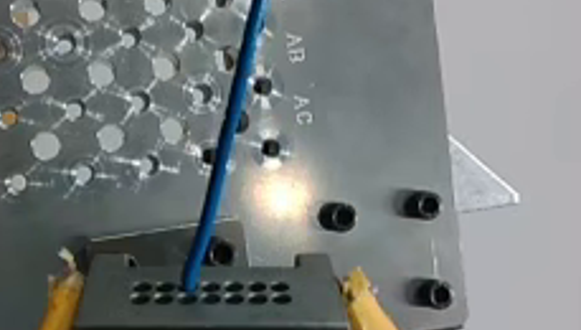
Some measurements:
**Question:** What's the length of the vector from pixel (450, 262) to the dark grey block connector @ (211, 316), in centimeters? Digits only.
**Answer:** 16.8

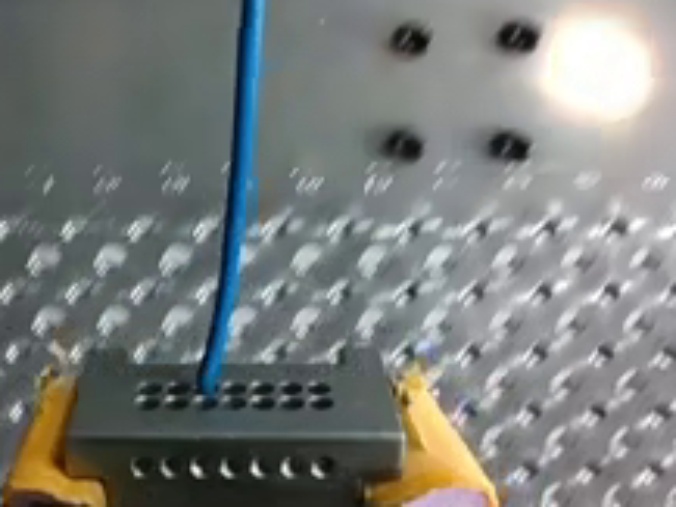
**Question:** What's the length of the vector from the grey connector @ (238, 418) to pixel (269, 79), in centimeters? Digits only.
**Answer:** 16.8

